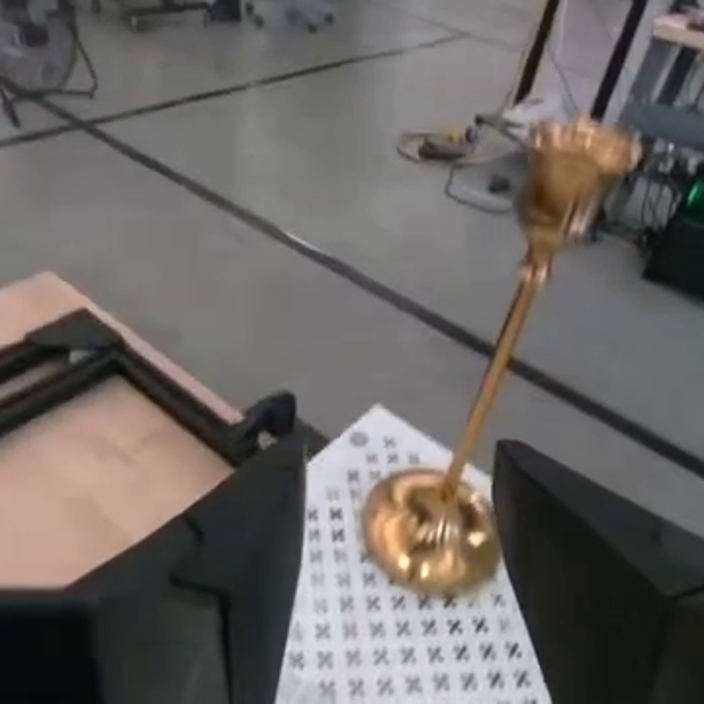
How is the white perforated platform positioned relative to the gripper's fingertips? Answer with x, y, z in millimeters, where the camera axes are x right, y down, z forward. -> (6, 93, 136)
